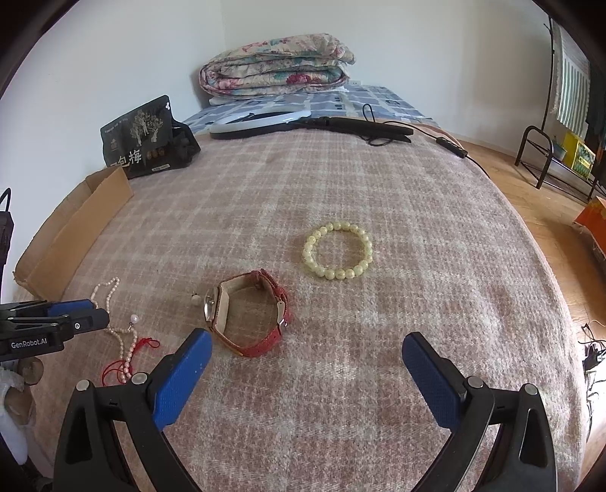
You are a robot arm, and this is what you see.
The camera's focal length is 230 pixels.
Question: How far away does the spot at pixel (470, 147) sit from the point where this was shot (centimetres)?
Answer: ~123.1 cm

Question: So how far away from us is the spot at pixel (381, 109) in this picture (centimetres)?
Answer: ~62.8 cm

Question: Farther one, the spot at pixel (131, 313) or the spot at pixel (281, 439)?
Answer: The spot at pixel (131, 313)

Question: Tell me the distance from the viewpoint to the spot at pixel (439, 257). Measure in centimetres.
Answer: ~18.2 cm

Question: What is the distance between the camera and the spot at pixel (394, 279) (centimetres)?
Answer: ~17.2 cm

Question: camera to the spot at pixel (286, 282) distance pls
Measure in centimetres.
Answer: ~17.9 cm

